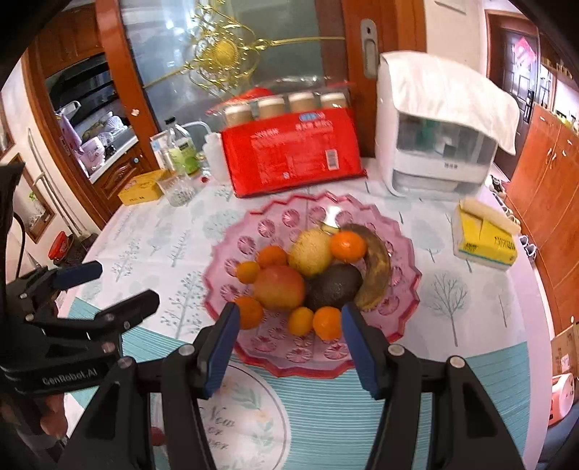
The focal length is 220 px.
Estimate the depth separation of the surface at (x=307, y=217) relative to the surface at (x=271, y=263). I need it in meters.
0.055
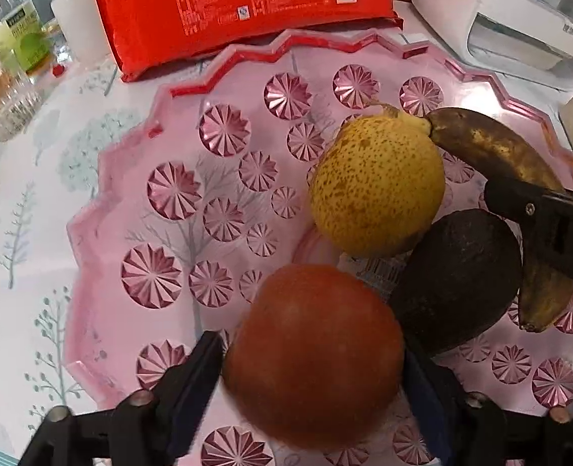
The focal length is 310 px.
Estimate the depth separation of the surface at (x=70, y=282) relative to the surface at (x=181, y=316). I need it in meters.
0.043
